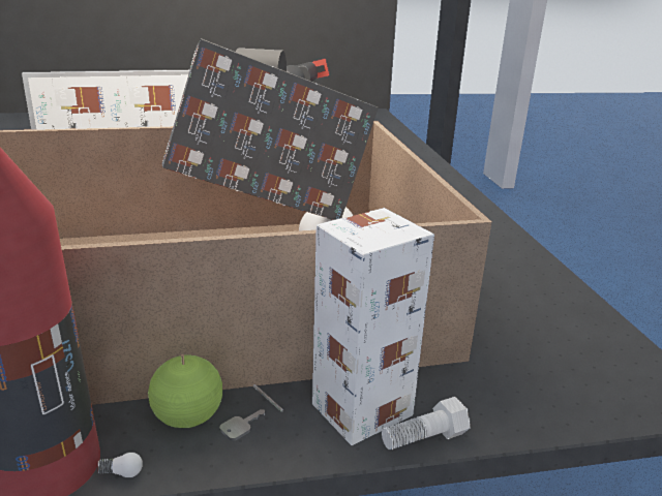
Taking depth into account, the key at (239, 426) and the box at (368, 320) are seven inches apart.
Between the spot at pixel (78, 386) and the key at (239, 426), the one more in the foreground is the spot at pixel (78, 386).
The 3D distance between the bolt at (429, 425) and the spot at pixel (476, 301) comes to six inches.
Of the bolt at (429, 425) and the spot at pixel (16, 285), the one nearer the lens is the spot at pixel (16, 285).
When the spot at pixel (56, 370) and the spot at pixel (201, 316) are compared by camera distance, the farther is the spot at pixel (201, 316).
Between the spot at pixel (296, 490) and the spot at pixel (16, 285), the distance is eleven inches.
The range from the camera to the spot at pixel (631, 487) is fifty-two inches.
